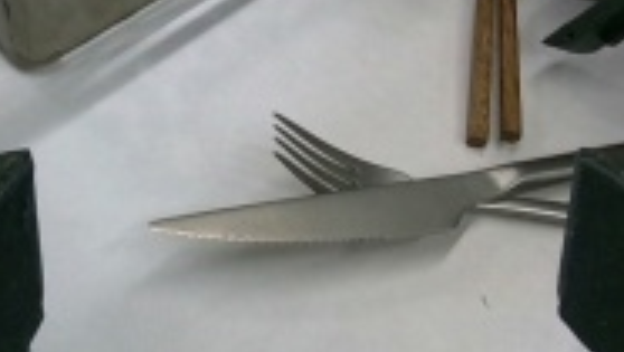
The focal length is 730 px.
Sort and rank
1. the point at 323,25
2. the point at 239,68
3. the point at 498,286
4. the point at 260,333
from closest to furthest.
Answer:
the point at 260,333 → the point at 498,286 → the point at 239,68 → the point at 323,25

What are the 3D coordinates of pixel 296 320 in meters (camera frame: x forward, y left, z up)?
(0.221, 0.005, -0.043)

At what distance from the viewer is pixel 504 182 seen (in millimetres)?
258

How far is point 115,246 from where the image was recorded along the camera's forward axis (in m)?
0.22

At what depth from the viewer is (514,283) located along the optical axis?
0.806ft

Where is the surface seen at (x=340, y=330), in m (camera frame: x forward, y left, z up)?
(0.222, -0.008, -0.046)

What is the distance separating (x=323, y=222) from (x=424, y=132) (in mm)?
69

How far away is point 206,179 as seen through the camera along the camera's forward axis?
24.1cm

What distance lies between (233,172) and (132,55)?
6.1 centimetres

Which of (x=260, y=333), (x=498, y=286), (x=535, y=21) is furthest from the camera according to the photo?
(x=535, y=21)

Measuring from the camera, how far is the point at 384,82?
0.28m

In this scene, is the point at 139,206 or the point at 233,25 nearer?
the point at 139,206

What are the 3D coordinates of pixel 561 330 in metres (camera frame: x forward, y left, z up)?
(0.240, -0.078, -0.048)

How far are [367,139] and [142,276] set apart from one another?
0.316 feet

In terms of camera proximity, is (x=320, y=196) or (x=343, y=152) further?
(x=343, y=152)

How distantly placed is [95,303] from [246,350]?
1.80 inches

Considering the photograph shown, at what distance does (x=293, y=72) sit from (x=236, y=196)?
0.06 metres

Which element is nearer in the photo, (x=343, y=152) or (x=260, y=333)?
(x=260, y=333)

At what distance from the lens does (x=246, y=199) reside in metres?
0.24

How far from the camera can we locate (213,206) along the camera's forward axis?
235 millimetres

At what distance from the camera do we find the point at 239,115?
0.26 m

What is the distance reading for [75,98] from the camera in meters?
0.25

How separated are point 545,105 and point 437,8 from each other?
2.40 inches
